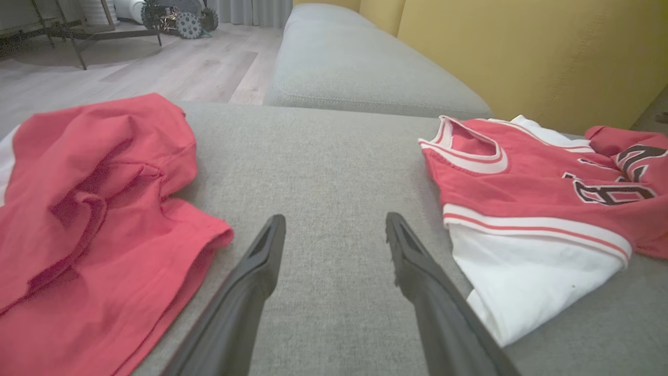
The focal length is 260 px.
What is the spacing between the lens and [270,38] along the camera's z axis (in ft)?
8.356

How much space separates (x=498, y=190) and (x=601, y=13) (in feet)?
1.809

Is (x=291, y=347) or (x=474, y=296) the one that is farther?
(x=474, y=296)

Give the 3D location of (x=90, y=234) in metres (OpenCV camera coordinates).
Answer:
(-0.148, 0.021, 0.148)

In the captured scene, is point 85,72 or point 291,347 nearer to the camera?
point 291,347

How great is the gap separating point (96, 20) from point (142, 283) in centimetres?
336.2

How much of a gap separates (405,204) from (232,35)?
2.935m

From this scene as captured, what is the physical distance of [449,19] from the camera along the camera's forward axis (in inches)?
35.05

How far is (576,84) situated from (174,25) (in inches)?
110.95

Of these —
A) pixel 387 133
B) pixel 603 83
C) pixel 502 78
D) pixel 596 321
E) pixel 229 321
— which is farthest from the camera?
pixel 502 78

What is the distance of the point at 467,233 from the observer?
185 millimetres

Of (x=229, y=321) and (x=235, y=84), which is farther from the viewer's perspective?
(x=235, y=84)

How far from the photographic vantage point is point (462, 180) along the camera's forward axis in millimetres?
204

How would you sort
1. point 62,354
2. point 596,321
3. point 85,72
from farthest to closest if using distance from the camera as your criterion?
point 85,72
point 596,321
point 62,354

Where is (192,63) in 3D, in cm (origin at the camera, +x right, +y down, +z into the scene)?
(-93.9, -89.6, 165.5)

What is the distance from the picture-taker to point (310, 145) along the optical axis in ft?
0.927

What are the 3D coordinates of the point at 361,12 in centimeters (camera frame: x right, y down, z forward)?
(23.0, -158.8, 213.5)

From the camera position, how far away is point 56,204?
12.9cm

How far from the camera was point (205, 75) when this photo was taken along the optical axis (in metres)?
1.507

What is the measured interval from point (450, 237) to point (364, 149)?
137mm

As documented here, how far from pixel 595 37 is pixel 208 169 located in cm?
71.9

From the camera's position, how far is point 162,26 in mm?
2173

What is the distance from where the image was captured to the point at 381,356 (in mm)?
137
